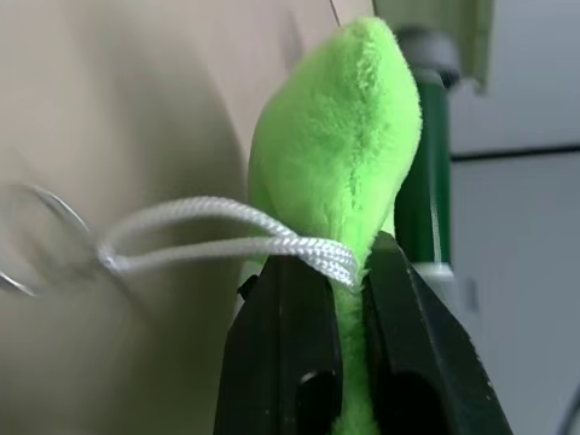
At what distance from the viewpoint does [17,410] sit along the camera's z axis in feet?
0.237

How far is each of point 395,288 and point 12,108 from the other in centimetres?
6.5

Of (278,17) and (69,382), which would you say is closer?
(69,382)

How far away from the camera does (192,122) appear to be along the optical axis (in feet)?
0.413

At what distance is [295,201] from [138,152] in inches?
1.67

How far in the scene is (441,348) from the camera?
0.211 feet

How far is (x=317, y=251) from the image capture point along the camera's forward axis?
0.237 feet

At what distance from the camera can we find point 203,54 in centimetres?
13.5

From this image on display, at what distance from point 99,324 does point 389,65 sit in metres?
0.066

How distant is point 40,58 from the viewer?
7.9 cm

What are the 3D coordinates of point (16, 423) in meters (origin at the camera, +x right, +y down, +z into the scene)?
(-0.042, 0.031, 0.072)

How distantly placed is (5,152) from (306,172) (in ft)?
0.151

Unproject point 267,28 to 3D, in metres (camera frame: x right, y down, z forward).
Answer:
(-0.009, -0.077, 0.192)

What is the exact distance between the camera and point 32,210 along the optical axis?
0.074 meters

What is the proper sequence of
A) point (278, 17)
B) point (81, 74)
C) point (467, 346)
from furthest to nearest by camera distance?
point (278, 17) → point (81, 74) → point (467, 346)

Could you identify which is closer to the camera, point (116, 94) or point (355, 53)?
point (355, 53)

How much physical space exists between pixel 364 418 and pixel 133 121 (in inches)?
2.90

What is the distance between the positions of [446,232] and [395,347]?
5.45 inches

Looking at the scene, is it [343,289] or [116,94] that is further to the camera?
[116,94]

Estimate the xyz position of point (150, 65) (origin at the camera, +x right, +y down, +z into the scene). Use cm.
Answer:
(-3.2, -3.5, 11.0)

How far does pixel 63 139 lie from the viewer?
0.268 feet

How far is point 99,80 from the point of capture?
92mm

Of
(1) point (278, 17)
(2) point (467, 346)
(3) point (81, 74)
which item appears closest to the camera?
(2) point (467, 346)
